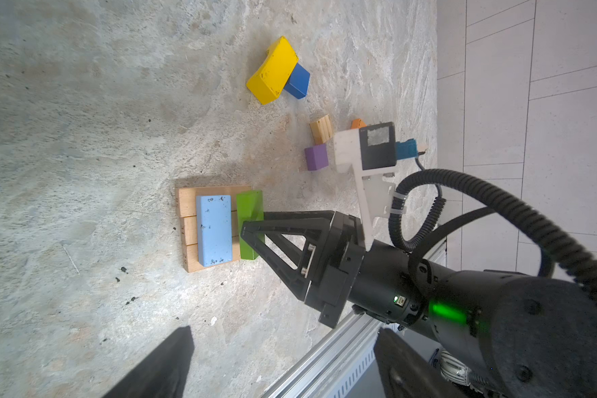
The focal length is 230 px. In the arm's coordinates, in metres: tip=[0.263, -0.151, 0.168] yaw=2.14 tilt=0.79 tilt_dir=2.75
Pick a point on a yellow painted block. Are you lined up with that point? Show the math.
Yellow painted block: at (267, 80)
Spot straight below the gripper: (173, 260)
Error right in the image ≈ 0.086 m
Error up in the image ≈ 0.168 m
Image right, in the arm's axes = (cos(yaw), sin(yaw)) = (cos(2.14), sin(2.14)) = (-0.539, 0.842)
Image up, in the arm's axes = (-sin(yaw), cos(yaw)) = (-0.842, -0.539)
Move = error right × image right + error up × image up = 0.086 × (-0.539, 0.842) + 0.168 × (-0.842, -0.539) = (-0.188, -0.018) m
Target = tip + move = (0.263, -0.151) + (-0.188, -0.018) = (0.075, -0.169) m
Length of the move = √((-0.188)² + (-0.018)²) = 0.189 m
Lined up (within 0.02 m)? 0.189 ≥ 0.02, so no
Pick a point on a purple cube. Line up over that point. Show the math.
Purple cube: at (315, 153)
Spot straight below the gripper: (173, 260)
Error right in the image ≈ 0.175 m
Error up in the image ≈ 0.111 m
Image right, in the arm's axes = (cos(yaw), sin(yaw)) = (cos(2.14), sin(2.14)) = (-0.539, 0.842)
Image up, in the arm's axes = (-sin(yaw), cos(yaw)) = (-0.842, -0.539)
Move = error right × image right + error up × image up = 0.175 × (-0.539, 0.842) + 0.111 × (-0.842, -0.539) = (-0.188, 0.088) m
Target = tip + move = (0.263, -0.151) + (-0.188, 0.088) = (0.075, -0.063) m
Length of the move = √((-0.188)² + 0.088²) = 0.208 m
Lined up before moving (within 0.02 m)? 0.208 ≥ 0.02, so no
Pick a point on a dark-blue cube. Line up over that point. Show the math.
Dark-blue cube: at (299, 78)
Spot straight below the gripper: (173, 260)
Error right in the image ≈ 0.144 m
Error up in the image ≈ 0.193 m
Image right, in the arm's axes = (cos(yaw), sin(yaw)) = (cos(2.14), sin(2.14)) = (-0.539, 0.842)
Image up, in the arm's axes = (-sin(yaw), cos(yaw)) = (-0.842, -0.539)
Move = error right × image right + error up × image up = 0.144 × (-0.539, 0.842) + 0.193 × (-0.842, -0.539) = (-0.240, 0.017) m
Target = tip + move = (0.263, -0.151) + (-0.240, 0.017) = (0.023, -0.134) m
Length of the move = √((-0.240)² + 0.017²) = 0.241 m
Lined up before moving (within 0.02 m)? 0.241 ≥ 0.02, so no
